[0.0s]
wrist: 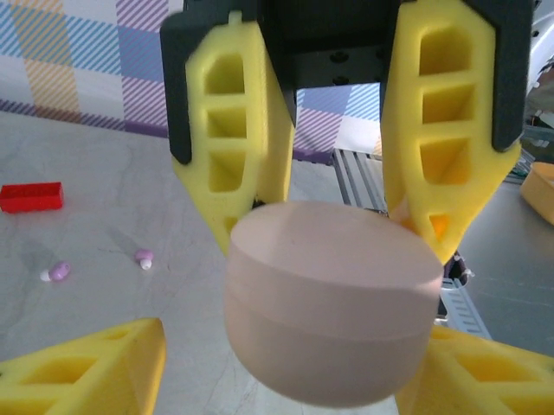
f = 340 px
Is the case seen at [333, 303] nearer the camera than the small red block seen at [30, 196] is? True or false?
true
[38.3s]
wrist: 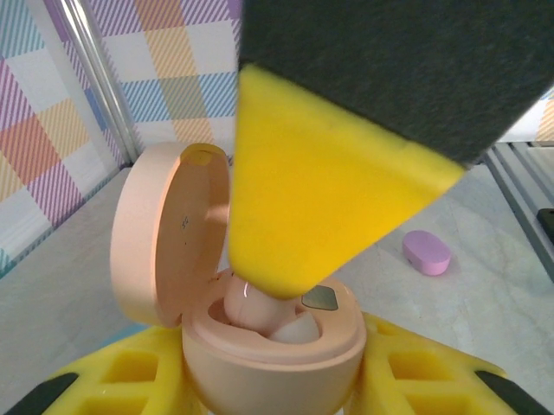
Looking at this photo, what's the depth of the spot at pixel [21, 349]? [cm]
38.2 cm
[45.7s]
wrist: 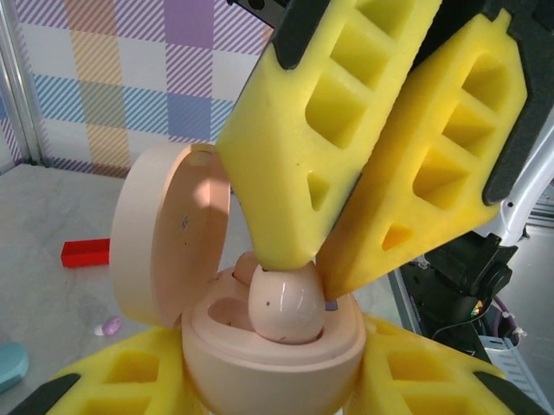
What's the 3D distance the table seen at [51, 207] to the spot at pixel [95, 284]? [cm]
21.5 cm
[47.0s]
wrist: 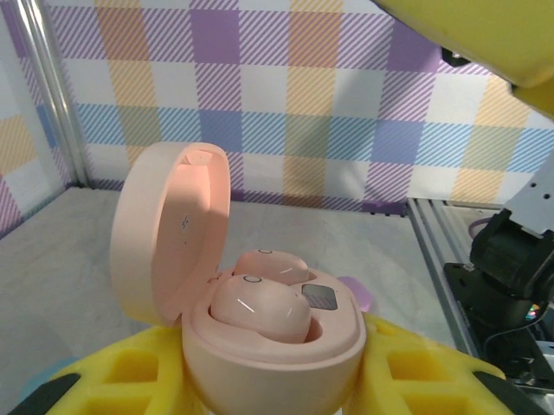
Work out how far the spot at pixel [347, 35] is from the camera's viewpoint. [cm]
58.2 cm
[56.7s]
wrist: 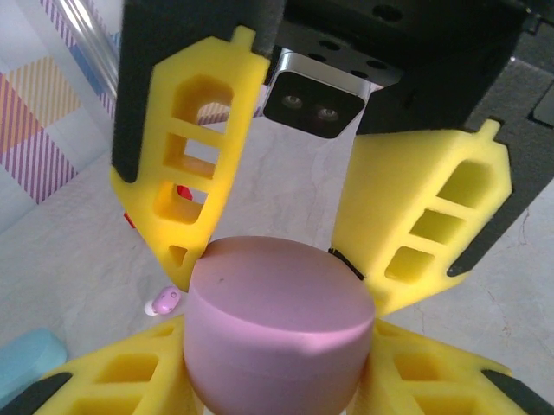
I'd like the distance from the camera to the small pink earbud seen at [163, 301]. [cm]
24.5 cm
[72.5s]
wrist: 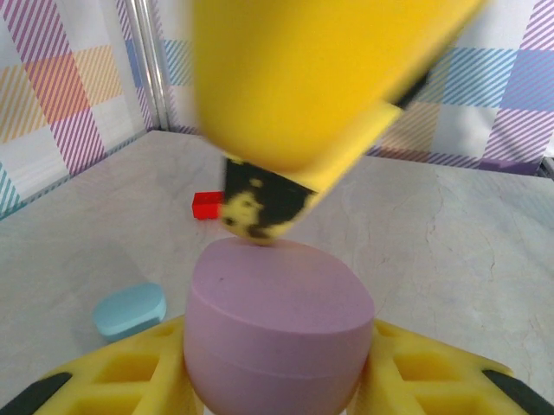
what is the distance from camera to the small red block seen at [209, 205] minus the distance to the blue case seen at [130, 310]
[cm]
13.6 cm
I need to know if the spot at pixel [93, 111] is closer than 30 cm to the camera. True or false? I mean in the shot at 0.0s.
false
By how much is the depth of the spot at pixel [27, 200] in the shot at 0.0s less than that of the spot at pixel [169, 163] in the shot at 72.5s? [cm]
15.9 cm
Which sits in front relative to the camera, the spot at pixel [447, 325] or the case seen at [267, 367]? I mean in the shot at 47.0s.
the case seen at [267, 367]
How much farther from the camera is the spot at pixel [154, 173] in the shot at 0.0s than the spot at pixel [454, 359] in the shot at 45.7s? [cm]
46.9 cm
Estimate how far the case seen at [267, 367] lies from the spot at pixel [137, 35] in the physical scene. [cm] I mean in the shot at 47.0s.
71.3 cm
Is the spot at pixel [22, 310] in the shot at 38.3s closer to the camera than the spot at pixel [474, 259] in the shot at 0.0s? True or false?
true
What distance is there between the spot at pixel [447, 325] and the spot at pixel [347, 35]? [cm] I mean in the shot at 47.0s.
48.2 cm
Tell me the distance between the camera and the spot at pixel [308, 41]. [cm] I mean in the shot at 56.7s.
10.1 cm
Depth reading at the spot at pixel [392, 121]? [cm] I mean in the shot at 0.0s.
8.2 cm
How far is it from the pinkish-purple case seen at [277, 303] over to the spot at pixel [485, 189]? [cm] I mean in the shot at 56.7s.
5.1 cm
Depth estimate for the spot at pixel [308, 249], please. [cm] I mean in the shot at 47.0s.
56.5 cm
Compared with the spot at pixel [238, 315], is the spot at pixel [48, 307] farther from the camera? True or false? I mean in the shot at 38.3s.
true
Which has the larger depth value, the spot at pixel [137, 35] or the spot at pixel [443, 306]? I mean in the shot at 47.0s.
the spot at pixel [137, 35]
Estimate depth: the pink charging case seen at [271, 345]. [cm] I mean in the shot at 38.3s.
5.7 cm
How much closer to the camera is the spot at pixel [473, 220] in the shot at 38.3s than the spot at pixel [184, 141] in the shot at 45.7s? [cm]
25.2 cm
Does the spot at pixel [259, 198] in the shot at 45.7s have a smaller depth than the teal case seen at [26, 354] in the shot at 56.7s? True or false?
true
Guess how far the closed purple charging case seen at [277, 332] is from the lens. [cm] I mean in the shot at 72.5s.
5.3 cm
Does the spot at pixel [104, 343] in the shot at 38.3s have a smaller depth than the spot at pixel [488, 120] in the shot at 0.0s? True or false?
false
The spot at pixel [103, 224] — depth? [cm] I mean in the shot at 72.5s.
43.0 cm
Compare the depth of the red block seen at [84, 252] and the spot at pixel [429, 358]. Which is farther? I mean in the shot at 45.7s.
the red block seen at [84, 252]
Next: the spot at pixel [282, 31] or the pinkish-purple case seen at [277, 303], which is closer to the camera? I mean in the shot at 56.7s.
the pinkish-purple case seen at [277, 303]
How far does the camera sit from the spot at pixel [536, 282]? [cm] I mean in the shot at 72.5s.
33.3 cm
